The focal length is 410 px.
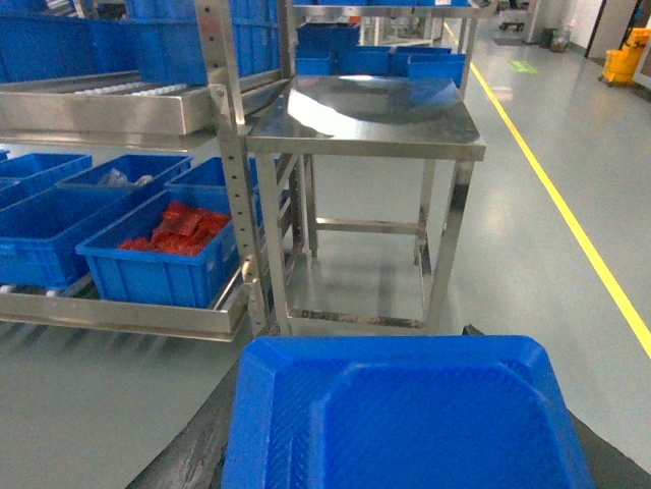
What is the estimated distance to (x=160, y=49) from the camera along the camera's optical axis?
117.2cm

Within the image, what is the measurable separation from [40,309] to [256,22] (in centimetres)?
105.0

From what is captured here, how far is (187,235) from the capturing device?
52.21 inches

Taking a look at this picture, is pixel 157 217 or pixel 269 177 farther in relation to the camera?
pixel 157 217

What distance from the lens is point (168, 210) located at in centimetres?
143.2

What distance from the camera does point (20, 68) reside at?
988mm

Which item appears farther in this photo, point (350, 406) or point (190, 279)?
point (190, 279)

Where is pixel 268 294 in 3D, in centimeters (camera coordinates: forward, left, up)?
(129.2, 21.4, -12.7)

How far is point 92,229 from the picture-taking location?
124.9 centimetres

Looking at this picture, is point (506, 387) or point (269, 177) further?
point (269, 177)

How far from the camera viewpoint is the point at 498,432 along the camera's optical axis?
0.061 m

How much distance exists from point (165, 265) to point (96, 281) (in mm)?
229

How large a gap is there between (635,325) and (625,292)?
0.206 metres

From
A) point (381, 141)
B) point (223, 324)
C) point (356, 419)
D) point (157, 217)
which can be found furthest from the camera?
point (157, 217)

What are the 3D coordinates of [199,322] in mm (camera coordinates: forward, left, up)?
(1115, 371, -184)

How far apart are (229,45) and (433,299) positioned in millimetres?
835

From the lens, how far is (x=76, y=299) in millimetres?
1118

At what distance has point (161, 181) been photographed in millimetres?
1621

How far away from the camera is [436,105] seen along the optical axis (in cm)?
114.9

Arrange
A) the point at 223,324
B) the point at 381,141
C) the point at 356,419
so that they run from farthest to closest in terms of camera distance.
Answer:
the point at 223,324
the point at 381,141
the point at 356,419

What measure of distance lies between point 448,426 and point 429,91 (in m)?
1.355

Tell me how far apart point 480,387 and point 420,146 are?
0.912 m

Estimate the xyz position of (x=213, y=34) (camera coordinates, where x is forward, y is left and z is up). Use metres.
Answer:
(0.796, 0.240, 0.430)
